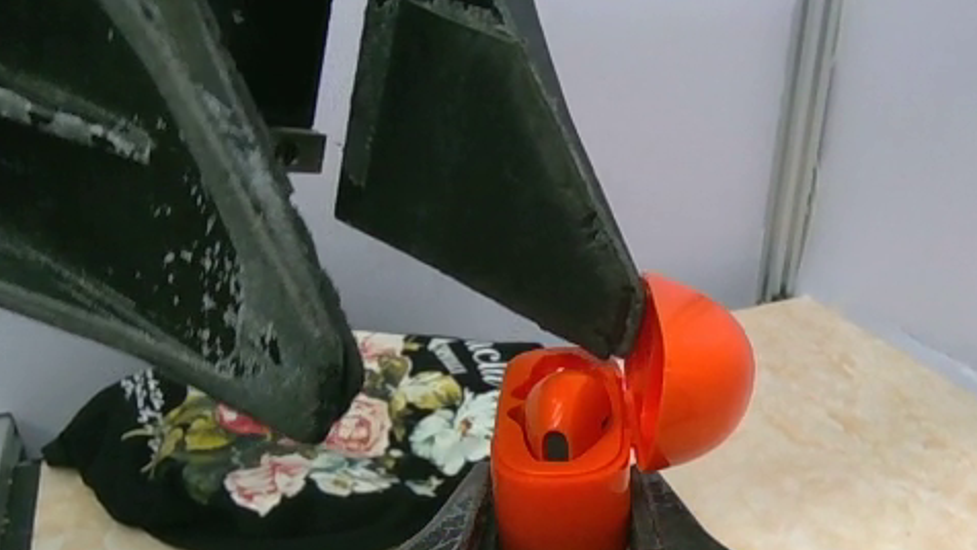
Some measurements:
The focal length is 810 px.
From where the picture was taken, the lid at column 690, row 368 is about 11 cm away.
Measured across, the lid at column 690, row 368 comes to 2 cm.
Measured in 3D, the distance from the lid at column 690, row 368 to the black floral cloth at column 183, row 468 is 47 cm.
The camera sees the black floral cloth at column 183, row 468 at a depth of 49 cm.
